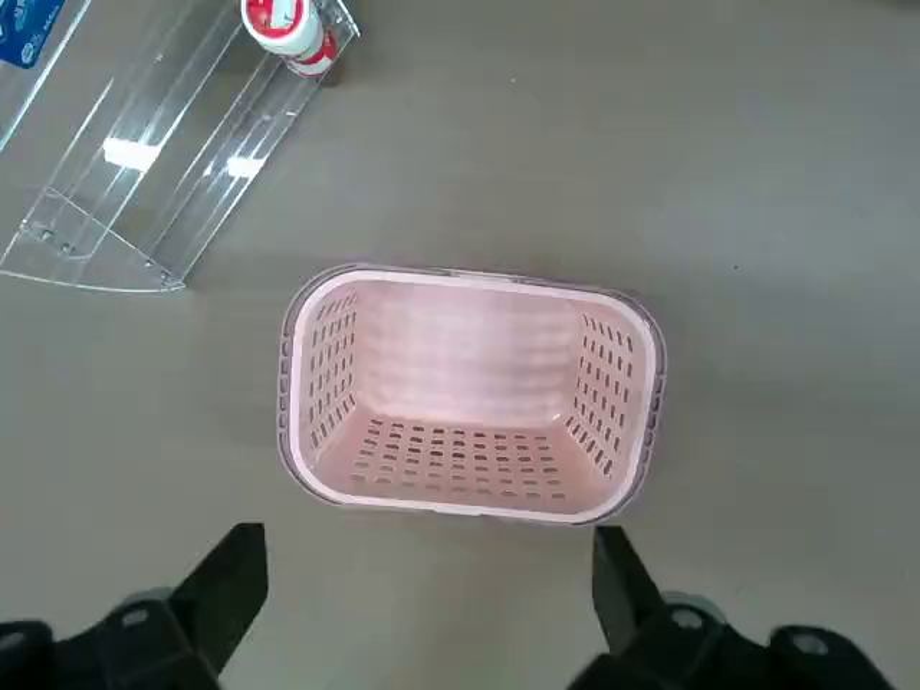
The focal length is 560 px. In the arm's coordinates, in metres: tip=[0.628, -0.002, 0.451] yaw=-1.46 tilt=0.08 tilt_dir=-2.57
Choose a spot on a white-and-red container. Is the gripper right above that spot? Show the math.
White-and-red container: pixel (285, 28)
Spot straight below the gripper: (447, 318)
Error right in the image ~ -0.121 m
Error up in the image ~ 0.244 m
Image right, in the arm's axes = (cos(yaw), sin(yaw)) = (cos(-1.46), sin(-1.46)) = (0.111, -0.994)
Image up, in the arm's axes = (-sin(yaw), cos(yaw)) = (0.994, 0.111)
Move = error right * image right + error up * image up = -0.121 * (0.111, -0.994) + 0.244 * (0.994, 0.111) = (0.229, 0.147) m
Goal = tip + move = (0.628, -0.002) + (0.229, 0.147) = (0.857, 0.145) m
Length of the move = sqrt(0.229**2 + 0.147**2) = 0.272 m
Lined up (within 0.02 m)? 0.272 >= 0.02, so no
